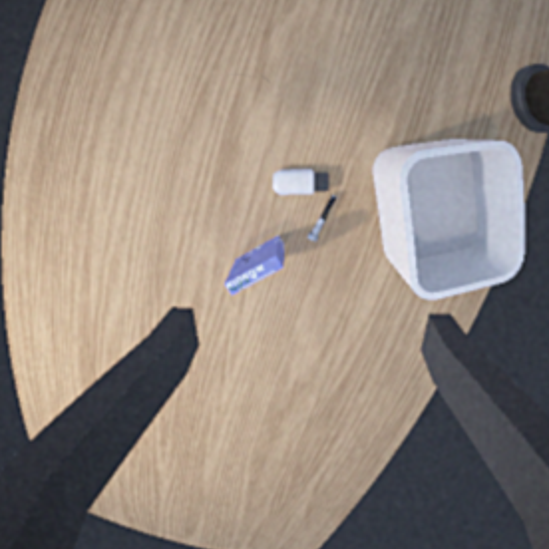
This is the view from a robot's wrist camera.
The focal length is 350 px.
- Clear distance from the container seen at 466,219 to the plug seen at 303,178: 0.051m
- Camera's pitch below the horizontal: 69°
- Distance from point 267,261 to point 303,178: 0.098m
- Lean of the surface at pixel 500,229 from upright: 0°
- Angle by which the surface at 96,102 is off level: 0°
